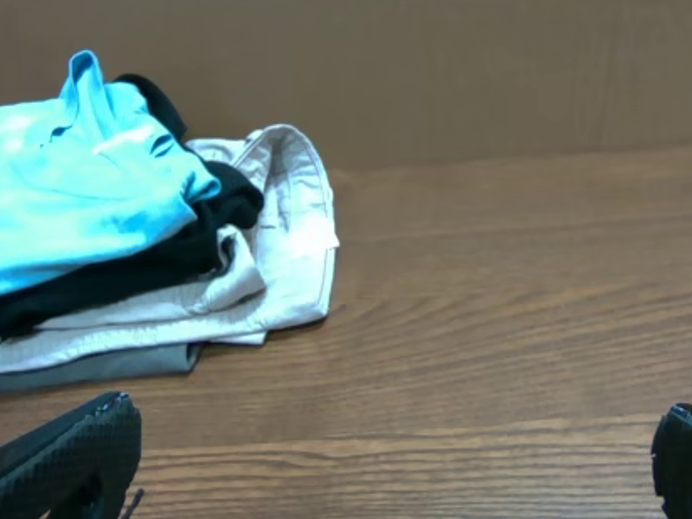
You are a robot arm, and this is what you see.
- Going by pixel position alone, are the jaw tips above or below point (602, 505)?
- In the picture, the jaw tips are above point (602, 505).
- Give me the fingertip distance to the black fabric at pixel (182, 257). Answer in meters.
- The fingertips are 0.289 m from the black fabric at pixel (182, 257).
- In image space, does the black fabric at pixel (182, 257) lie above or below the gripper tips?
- In the picture, the black fabric at pixel (182, 257) is above the gripper tips.
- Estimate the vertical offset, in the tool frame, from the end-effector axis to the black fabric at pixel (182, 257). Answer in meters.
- The up/down move of the end effector in its own frame that lines it up with the black fabric at pixel (182, 257) is 0.095 m down.
